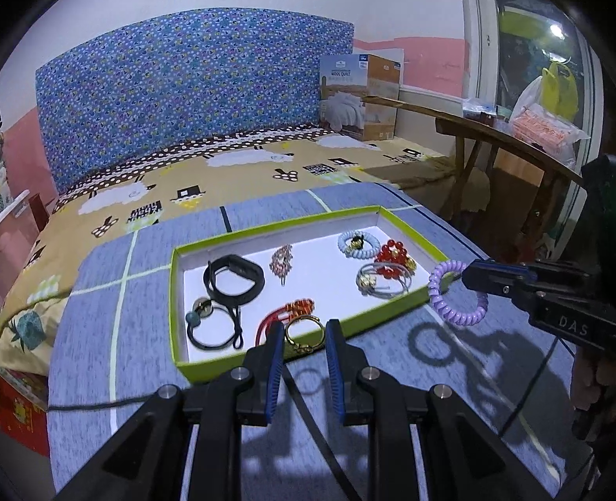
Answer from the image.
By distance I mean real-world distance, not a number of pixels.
What's the length of the vector from the spot at pixel 343,403 to the spot at pixel 270,469?
=> ~108 mm
Estimate the camera's range to the charm at 379,282.
=> ~250 mm
Compared with the sheep-patterned bed at 229,164, is the small beaded brooch at 282,264 farther from the camera?
=> no
